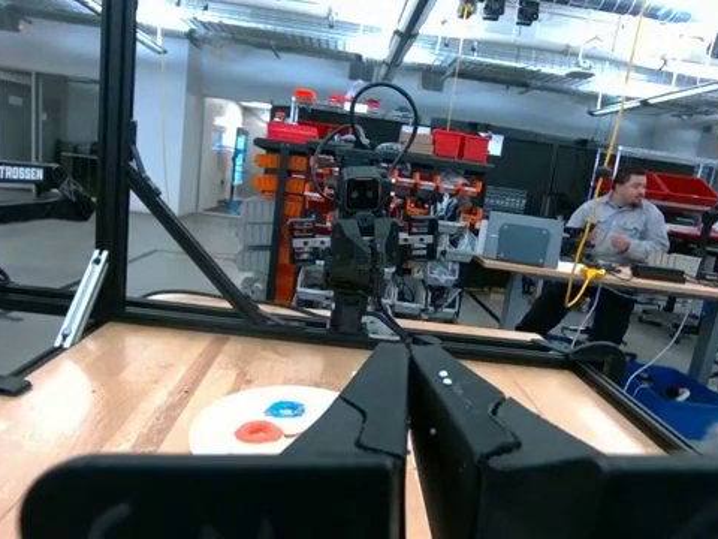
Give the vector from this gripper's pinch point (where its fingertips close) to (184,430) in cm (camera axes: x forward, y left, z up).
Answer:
(35.0, 17.6, -13.3)

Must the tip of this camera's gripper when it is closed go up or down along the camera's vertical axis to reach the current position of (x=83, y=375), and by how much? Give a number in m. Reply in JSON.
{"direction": "down", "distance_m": 0.099}

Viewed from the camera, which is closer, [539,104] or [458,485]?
[458,485]

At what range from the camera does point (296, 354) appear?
0.69 metres

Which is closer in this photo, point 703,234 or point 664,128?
point 703,234

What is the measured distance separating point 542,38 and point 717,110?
1741 millimetres

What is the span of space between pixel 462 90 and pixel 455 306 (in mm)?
2766

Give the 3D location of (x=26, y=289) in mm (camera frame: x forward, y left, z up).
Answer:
(730, 504, -31)

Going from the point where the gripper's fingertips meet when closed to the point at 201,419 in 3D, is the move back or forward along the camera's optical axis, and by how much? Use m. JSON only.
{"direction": "forward", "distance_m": 0.355}

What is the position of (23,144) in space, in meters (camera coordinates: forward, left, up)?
(4.081, 2.842, 1.057)

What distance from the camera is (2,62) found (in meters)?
4.10

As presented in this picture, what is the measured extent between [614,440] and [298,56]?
4.74 meters

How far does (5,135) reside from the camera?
13.171 ft

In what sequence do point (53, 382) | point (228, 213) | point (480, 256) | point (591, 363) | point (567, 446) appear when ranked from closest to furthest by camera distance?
point (567, 446) → point (53, 382) → point (591, 363) → point (480, 256) → point (228, 213)

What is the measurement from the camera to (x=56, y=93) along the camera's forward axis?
4.19 m

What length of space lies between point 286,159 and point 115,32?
68.51 inches

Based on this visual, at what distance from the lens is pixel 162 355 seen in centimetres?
61.7

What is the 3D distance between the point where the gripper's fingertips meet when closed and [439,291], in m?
2.11

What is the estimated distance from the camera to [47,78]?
13.600 feet

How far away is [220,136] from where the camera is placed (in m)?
4.64

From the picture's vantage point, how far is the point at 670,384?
2315 millimetres

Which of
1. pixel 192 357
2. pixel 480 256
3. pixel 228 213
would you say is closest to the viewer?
pixel 192 357

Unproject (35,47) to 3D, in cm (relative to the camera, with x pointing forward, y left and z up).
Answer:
(416.2, 279.4, 191.6)

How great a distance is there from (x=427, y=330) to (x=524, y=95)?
13.347 feet

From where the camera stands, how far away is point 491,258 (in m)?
2.14

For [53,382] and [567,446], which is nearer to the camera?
[567,446]

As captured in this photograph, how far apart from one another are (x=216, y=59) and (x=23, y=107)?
1688 mm
